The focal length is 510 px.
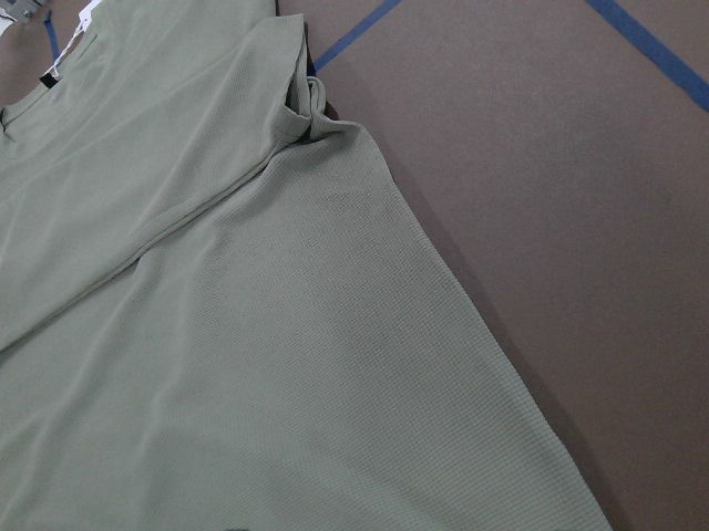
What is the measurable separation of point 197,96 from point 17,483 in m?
0.337

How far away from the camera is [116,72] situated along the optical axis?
19.47 inches

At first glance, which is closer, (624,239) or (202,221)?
(624,239)

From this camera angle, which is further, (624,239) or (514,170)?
(514,170)

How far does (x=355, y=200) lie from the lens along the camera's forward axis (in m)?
0.322

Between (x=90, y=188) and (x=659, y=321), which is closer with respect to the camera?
(x=659, y=321)

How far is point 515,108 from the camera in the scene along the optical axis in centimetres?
28.8

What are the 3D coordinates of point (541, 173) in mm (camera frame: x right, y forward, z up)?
(98, 271, 48)

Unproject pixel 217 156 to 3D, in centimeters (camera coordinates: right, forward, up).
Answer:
(-10.4, 38.4, 8.1)

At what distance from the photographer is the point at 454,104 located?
1.011 ft

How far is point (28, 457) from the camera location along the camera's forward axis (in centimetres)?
39.6

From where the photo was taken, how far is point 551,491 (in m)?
0.225

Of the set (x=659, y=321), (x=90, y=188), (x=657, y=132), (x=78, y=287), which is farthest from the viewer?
(x=90, y=188)

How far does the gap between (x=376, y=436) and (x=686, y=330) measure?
0.508ft

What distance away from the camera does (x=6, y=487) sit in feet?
1.308

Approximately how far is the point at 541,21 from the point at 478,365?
7.91 inches

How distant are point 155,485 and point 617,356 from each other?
11.16 inches

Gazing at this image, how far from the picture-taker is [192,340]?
348 mm

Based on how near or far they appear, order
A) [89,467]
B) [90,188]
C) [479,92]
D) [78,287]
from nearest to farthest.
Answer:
[479,92], [89,467], [78,287], [90,188]

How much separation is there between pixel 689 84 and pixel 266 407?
283 millimetres

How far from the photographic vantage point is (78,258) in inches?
17.18

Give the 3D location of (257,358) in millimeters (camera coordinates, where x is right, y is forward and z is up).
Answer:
(-61, 319, -59)

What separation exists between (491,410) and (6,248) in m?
0.481
